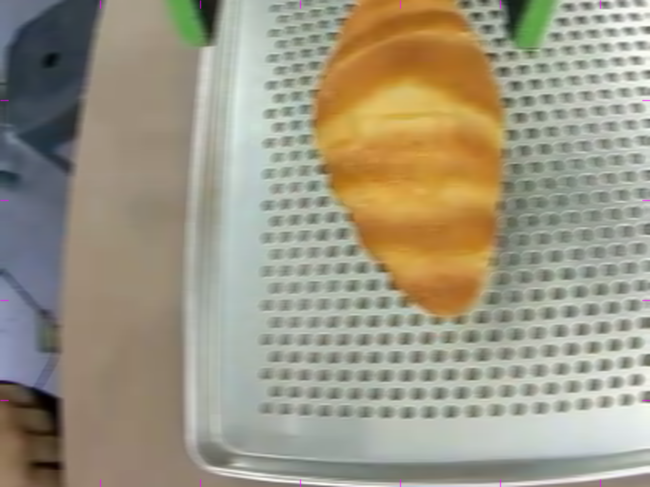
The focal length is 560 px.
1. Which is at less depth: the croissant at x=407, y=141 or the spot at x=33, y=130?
the croissant at x=407, y=141
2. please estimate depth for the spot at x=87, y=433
24.6 centimetres
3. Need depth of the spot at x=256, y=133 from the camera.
24.2 centimetres
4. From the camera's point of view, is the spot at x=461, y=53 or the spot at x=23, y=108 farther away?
the spot at x=23, y=108
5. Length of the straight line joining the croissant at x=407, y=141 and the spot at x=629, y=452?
13.9 centimetres
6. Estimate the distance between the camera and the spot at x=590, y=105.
19.9 centimetres
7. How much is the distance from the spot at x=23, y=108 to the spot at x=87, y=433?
89.4 centimetres
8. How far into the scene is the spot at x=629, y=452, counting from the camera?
17.5 centimetres
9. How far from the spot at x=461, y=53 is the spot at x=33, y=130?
96.5 centimetres
